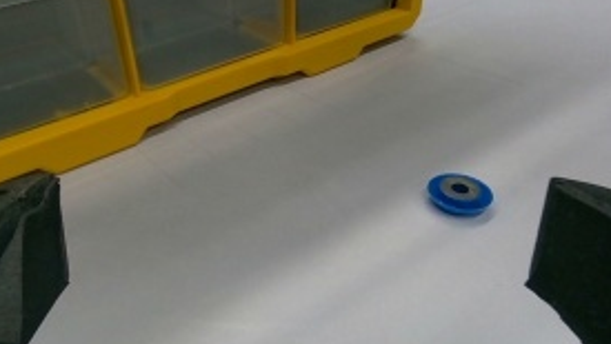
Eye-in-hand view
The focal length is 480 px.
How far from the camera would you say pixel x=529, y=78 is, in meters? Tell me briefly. Relative to the camera, pixel x=529, y=78 sits at a depth of 0.358 meters.
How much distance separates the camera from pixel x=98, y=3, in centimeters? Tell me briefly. In this image, the depth of pixel x=98, y=3 is roughly 23.5 centimeters.
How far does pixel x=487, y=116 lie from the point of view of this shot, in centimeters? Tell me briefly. The z-distance from the camera to pixel x=487, y=116 is 31.0 centimeters.
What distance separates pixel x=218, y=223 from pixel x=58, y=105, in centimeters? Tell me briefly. The segment joining pixel x=218, y=223 and pixel x=58, y=105 has a length of 11.3 centimeters.
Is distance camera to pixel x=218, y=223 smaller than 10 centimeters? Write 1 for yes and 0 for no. 0
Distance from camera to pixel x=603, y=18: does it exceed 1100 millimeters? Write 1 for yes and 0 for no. 0
